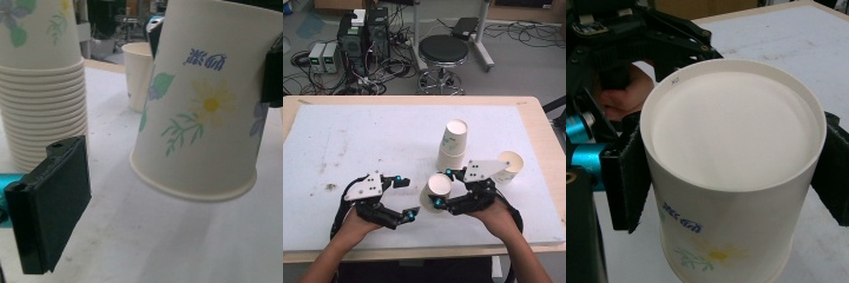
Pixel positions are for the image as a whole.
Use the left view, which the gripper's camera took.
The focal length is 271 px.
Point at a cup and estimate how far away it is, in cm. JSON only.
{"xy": [201, 106], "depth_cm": 11.1}
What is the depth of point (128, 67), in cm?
34.8
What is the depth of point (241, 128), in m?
0.116
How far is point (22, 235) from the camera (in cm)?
6.3
